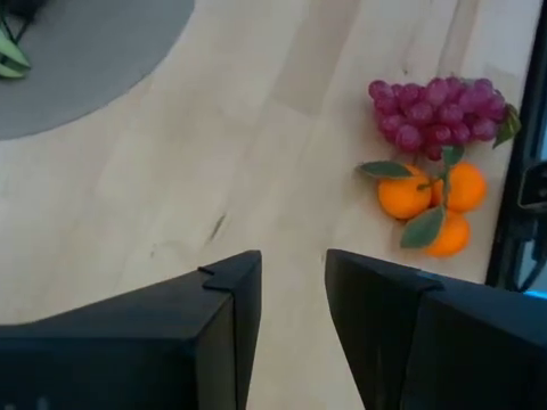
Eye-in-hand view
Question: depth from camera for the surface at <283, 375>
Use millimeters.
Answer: The surface at <283, 375> sits 275 millimeters from the camera.

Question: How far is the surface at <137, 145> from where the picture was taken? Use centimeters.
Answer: From the viewpoint of this photo, the surface at <137, 145> is 29.2 centimeters away.

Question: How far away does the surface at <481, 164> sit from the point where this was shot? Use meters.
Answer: The z-distance from the camera to the surface at <481, 164> is 0.357 meters.

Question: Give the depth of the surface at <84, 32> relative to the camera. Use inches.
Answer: The distance from the camera to the surface at <84, 32> is 12.0 inches.

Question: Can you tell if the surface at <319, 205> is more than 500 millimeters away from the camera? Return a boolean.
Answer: false

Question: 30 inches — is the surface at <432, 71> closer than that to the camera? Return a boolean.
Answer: true

